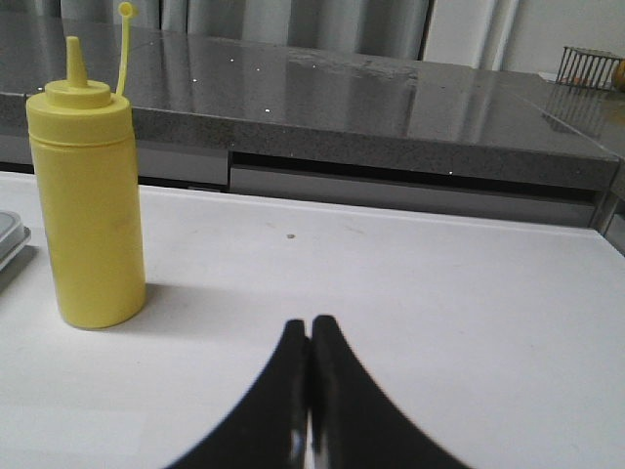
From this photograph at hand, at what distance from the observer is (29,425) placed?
284 mm

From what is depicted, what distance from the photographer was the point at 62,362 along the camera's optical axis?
0.33 m

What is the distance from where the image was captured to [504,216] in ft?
1.99

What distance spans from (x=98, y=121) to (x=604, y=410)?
0.39 metres

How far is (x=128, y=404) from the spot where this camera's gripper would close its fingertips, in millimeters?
235

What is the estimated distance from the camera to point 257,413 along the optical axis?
0.07 metres

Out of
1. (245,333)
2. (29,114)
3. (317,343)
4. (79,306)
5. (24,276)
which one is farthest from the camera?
(24,276)

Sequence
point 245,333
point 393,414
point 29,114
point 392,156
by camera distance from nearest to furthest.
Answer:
point 393,414 → point 29,114 → point 245,333 → point 392,156

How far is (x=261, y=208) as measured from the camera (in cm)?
56.6

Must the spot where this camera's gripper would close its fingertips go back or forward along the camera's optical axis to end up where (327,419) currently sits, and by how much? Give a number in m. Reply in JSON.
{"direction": "back", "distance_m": 0.041}

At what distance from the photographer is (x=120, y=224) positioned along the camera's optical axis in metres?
0.33

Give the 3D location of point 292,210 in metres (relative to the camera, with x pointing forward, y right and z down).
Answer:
(0.569, -0.021, -0.015)

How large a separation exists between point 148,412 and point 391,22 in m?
1.01

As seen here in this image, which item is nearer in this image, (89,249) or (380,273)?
(89,249)

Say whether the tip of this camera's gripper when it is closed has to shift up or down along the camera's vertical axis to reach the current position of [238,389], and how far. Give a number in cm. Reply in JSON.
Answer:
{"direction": "down", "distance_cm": 7.9}

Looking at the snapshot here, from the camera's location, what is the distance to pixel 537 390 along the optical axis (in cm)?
35.2

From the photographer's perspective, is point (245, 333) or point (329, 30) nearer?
point (245, 333)

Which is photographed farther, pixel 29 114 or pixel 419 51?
pixel 419 51

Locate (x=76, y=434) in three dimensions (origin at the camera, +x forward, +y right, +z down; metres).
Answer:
(0.282, -0.135, 0.122)

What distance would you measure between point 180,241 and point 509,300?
32.1 cm

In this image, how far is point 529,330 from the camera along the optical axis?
41.3 centimetres

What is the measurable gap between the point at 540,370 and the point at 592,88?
83.4cm

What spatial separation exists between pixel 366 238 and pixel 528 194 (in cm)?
22.9

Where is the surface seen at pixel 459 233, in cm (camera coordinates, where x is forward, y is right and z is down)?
(56.1, 17.4, 1.1)

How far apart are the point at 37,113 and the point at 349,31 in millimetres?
919

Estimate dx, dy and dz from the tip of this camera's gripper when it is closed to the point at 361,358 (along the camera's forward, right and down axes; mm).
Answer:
(246, 36, 69)

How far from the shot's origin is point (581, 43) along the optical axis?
1.06 meters
